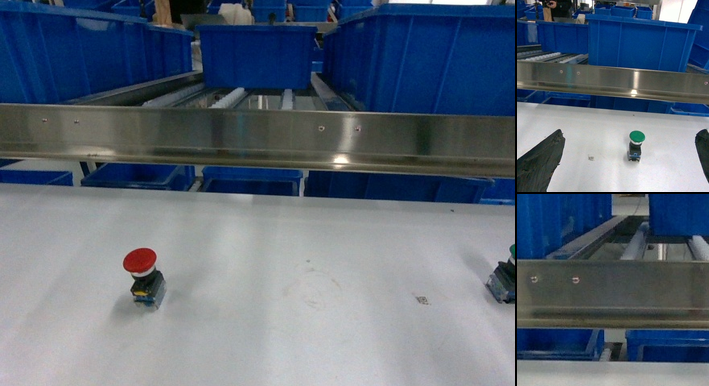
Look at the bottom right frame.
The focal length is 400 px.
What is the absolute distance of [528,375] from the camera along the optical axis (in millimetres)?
601

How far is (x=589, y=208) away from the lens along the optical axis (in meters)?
0.93

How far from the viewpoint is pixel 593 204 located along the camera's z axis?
104.7 centimetres

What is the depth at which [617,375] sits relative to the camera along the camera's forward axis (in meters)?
0.59

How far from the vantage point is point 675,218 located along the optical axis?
99.0 centimetres

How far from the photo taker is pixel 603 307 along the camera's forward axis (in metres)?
0.55

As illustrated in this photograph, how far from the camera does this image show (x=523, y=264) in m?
0.53

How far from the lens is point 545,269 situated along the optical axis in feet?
1.76

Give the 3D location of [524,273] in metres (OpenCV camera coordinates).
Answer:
(-0.114, -0.020, 0.536)

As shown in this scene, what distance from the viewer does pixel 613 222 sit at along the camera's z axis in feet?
3.53
